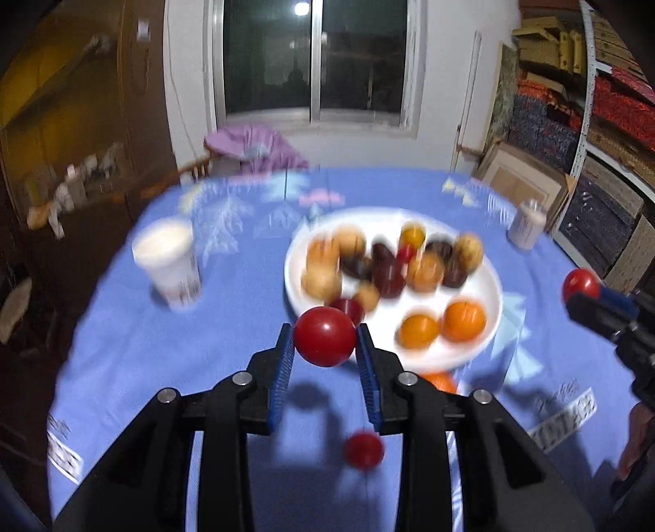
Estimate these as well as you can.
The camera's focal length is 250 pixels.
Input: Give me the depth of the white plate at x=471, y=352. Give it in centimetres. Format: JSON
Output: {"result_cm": 18.5}
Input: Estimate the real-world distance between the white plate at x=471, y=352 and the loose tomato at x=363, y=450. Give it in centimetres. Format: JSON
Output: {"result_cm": 12.3}
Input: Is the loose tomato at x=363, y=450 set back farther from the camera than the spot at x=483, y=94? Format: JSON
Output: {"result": false}
